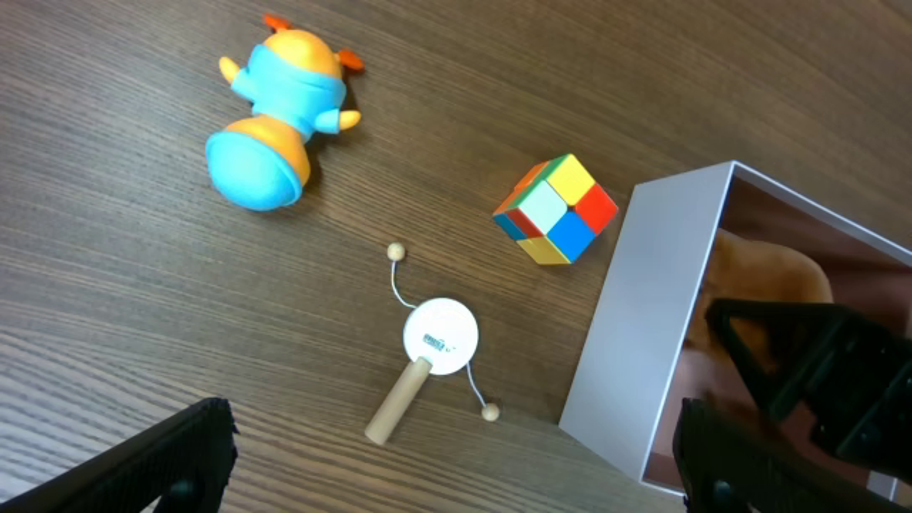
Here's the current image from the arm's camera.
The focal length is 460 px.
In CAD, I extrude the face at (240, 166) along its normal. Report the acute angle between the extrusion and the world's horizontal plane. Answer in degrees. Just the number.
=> 66
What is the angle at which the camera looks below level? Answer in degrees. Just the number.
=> 75
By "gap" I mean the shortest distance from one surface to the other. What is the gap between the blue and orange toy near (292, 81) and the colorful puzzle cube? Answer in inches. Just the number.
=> 3.9
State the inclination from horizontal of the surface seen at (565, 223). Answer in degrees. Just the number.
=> 1
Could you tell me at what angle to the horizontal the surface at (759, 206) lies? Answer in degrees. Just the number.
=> 82
